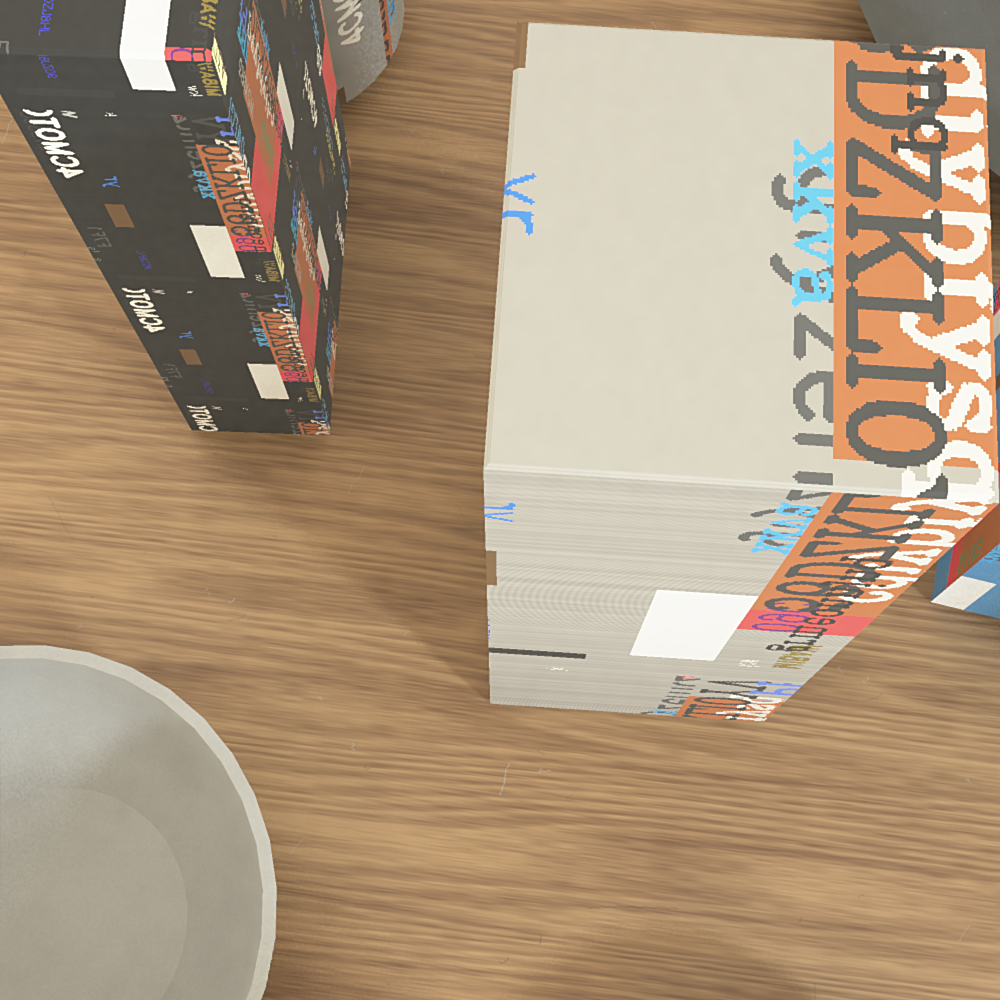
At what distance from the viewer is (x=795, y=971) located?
14.51 inches

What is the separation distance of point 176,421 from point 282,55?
0.131m

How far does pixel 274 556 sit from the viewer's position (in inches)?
15.72

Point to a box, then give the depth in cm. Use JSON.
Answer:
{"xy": [729, 359], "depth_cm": 20.9}

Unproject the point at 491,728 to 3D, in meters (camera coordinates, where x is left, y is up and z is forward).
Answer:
(0.002, -0.058, 0.386)

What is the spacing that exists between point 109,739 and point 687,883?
147mm

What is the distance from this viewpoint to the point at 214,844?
36.3cm

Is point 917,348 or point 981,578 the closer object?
point 917,348

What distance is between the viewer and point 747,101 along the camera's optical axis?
0.726ft

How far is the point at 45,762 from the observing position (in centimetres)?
37.4

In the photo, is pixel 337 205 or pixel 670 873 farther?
pixel 337 205

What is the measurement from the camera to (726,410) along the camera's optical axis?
0.679 feet

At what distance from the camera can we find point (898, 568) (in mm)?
238

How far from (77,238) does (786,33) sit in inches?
8.47

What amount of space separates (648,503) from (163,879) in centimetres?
20.9

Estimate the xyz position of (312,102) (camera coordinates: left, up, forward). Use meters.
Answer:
(0.044, 0.093, 0.353)

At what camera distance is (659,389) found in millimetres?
208

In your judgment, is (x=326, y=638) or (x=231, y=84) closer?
(x=231, y=84)
